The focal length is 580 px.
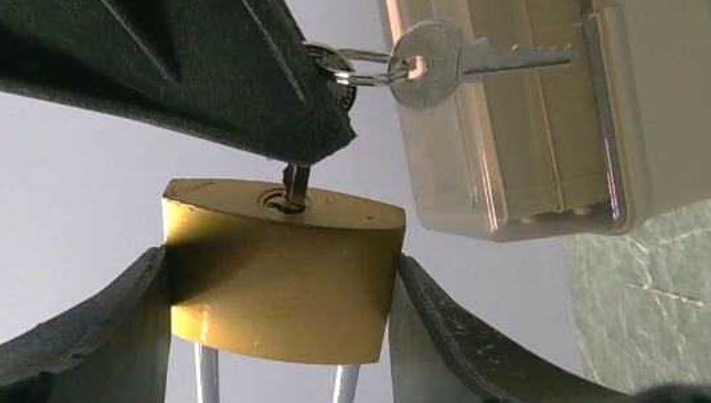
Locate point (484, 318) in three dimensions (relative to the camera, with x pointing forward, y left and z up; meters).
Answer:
(0.745, -0.163, -0.148)

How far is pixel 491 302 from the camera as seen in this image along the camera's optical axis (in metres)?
0.75

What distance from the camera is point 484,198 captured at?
0.44m

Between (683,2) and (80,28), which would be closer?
(80,28)

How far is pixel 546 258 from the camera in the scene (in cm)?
75.9

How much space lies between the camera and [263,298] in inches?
5.29

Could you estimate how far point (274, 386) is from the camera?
0.70 meters

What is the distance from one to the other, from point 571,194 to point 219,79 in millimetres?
390

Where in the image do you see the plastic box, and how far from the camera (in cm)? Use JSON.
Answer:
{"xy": [551, 114], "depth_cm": 44.5}

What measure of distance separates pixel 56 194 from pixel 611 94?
0.58 metres

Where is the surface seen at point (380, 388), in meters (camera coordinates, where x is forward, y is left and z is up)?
(0.726, -0.031, -0.235)

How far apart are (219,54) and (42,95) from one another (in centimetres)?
3.4

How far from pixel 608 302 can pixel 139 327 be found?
2.203 ft

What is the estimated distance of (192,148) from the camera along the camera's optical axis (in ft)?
2.21

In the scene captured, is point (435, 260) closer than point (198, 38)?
No

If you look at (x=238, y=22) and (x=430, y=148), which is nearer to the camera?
(x=238, y=22)

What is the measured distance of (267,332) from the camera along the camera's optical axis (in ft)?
0.45

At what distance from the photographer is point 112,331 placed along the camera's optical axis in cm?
8.8
